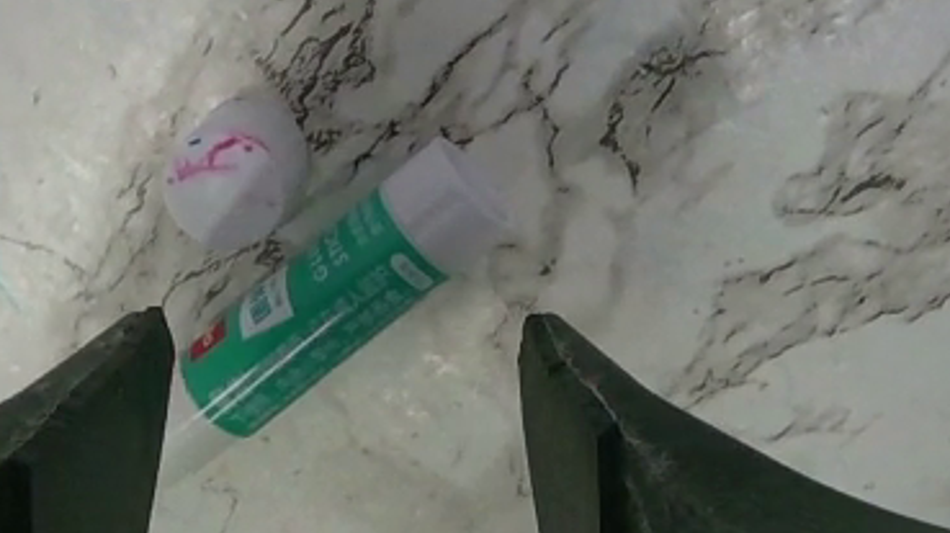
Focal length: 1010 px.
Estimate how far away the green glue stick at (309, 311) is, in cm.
16.4
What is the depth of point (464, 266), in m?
0.180
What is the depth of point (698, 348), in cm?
18.1
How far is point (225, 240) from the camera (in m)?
0.160
